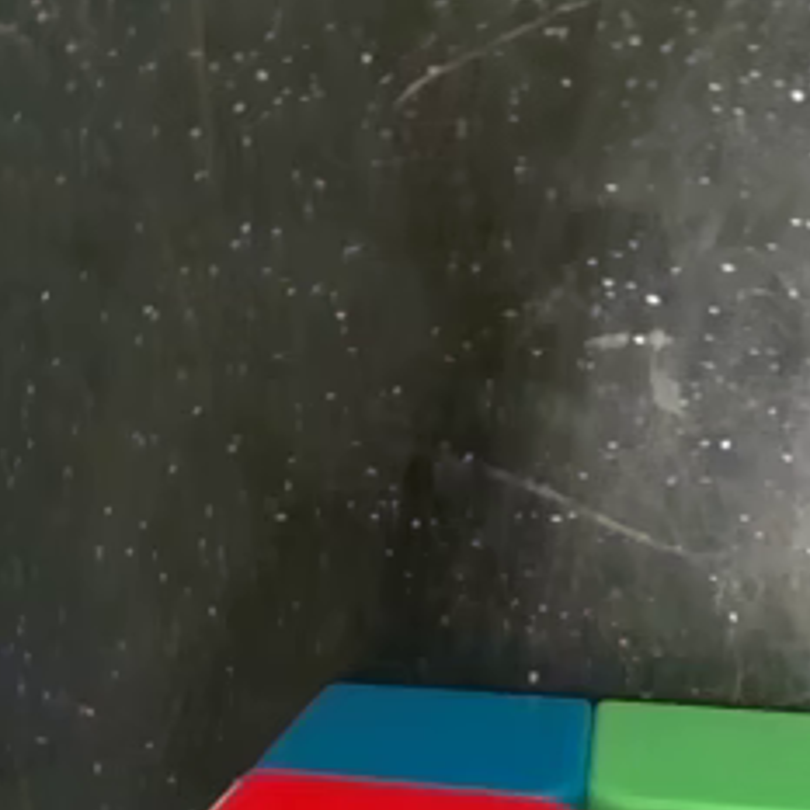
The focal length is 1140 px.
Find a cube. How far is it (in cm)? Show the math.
Position in the image: (460, 738)
Edge pixels: (300, 717), (586, 755)
Apparent size = √((586 - 300)² + (755 - 717)²) = 289 px
True size ≈ 2.3 cm
Depth = focal length × true size / apparent size = 1140 × 2.3 / 289 = 9.1 cm
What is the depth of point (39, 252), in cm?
10.2
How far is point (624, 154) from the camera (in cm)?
9.3
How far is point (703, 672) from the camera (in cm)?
10.0
